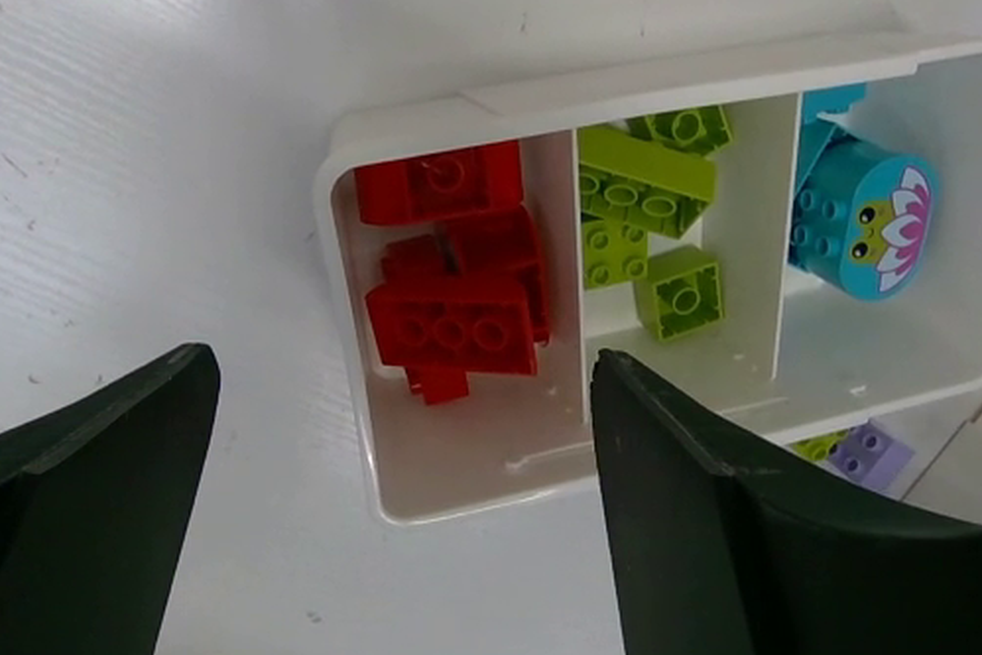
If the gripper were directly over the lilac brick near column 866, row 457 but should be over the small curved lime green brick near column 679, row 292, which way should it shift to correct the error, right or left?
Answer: left
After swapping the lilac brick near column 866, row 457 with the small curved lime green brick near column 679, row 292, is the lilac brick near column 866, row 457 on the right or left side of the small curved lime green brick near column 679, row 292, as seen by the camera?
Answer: left
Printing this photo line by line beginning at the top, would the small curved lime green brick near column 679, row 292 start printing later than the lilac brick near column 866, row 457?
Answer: no
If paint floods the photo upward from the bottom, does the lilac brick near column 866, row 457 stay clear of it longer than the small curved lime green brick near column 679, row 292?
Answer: no
